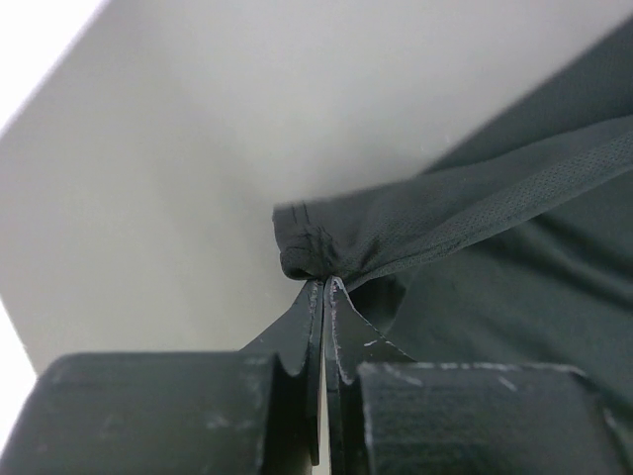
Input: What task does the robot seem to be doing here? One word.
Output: Folding
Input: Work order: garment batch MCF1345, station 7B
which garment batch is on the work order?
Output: Batch MCF1345
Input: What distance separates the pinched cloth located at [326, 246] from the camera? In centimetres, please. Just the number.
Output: 18.0
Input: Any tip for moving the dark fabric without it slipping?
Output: Keep a firm grip, lift slowly.
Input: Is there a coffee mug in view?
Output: No, there's no mug in view.
